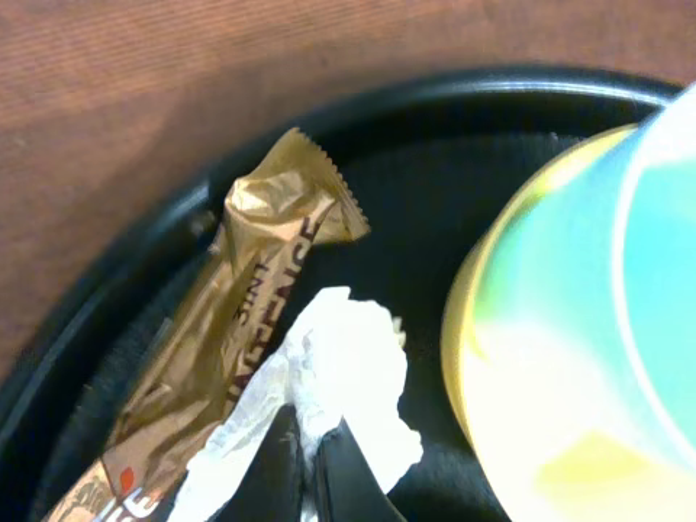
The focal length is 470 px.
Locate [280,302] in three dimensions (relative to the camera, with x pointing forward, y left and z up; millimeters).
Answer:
(131, 19, -12)

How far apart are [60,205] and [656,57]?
0.781 feet

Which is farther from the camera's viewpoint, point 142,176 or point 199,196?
point 142,176

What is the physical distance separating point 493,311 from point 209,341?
0.08m

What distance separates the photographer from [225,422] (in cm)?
11.5

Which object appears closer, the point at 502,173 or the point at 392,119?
the point at 392,119

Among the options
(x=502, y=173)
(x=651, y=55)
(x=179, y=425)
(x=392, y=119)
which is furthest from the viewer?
(x=651, y=55)

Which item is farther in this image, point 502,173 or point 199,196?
point 502,173

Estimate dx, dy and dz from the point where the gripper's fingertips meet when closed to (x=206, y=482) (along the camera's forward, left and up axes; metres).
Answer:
(0.019, 0.028, -0.021)

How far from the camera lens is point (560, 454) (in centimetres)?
12.2

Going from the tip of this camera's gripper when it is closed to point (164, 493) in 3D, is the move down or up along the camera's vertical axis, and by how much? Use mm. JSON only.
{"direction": "down", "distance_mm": 27}

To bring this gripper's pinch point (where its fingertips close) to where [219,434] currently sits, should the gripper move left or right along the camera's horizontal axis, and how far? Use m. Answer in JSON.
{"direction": "left", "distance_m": 0.024}

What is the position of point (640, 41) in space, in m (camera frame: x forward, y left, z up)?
(0.201, -0.120, 0.090)

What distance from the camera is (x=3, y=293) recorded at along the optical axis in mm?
146

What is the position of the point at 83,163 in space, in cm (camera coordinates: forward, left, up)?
(15.6, 9.2, 3.4)

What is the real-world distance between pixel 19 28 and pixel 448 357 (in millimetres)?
188

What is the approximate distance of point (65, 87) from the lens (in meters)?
0.16

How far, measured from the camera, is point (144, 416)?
0.12 m

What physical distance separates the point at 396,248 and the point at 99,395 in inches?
4.21

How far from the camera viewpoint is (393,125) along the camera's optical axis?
154mm

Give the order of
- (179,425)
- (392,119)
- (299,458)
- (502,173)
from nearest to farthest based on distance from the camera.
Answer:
(299,458) → (179,425) → (392,119) → (502,173)

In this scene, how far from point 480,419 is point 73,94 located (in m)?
0.17

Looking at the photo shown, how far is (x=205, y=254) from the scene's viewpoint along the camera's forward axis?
145 mm

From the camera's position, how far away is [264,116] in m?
0.17

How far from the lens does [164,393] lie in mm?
125

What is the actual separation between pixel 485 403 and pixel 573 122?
108mm

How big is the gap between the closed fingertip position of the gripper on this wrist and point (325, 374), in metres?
0.01
